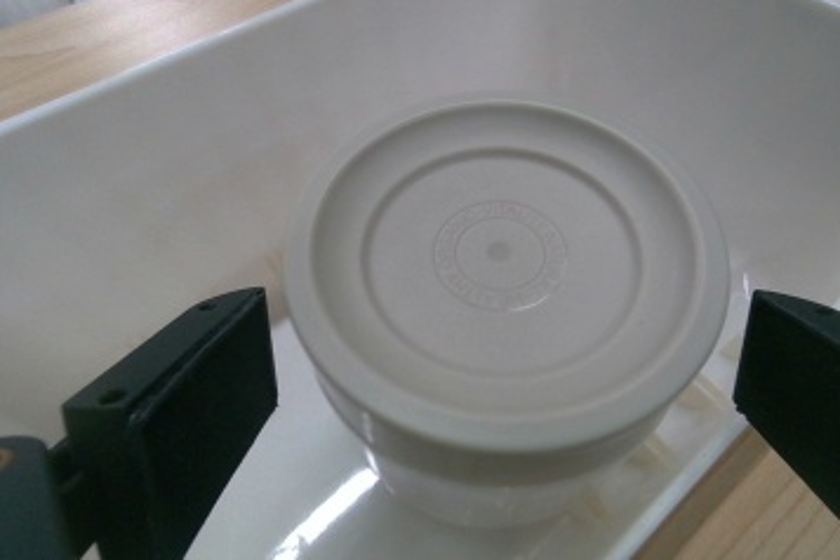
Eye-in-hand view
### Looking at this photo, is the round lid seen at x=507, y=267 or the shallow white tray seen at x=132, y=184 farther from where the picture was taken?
shallow white tray

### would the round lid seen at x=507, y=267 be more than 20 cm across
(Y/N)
N

